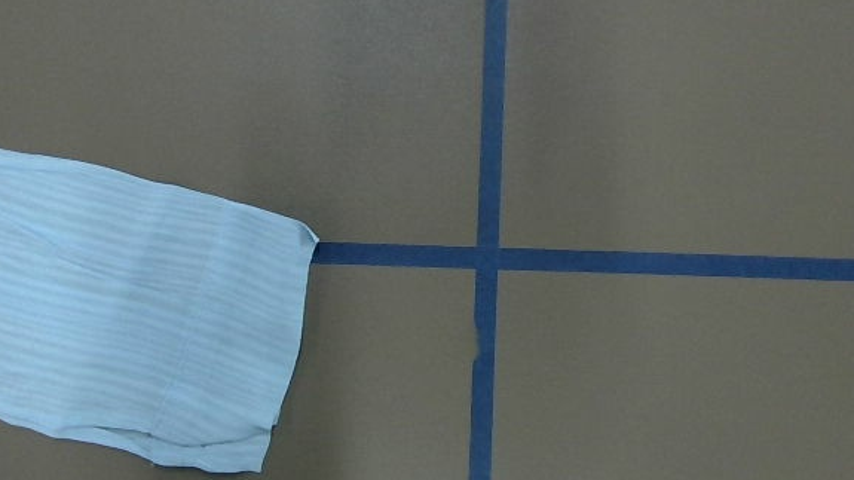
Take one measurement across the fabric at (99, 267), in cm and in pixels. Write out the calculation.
True size ≈ 12.2 cm
Edge pixels: (56, 435), (123, 175)
Size in pixels = √((123 − 56)² + (435 − 175)²) = 268 px
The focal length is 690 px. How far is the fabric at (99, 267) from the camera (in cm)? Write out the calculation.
Distance from the camera = focal length × true size / size in pixels = 690 × 12.2 / 268 = 31.4 cm
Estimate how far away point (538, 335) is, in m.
0.313
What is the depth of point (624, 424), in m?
0.312
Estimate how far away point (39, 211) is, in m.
0.313
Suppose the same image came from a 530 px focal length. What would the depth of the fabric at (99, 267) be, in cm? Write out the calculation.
Distance from the camera = focal length × true size / size in pixels = 530 × 12.2 / 268 = 24.1 cm
